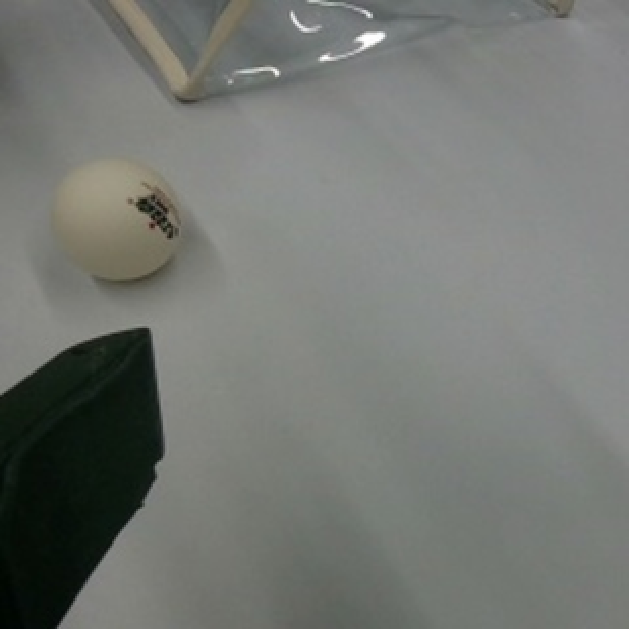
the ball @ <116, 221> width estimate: 0.035 m.
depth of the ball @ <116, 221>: 0.172 m.
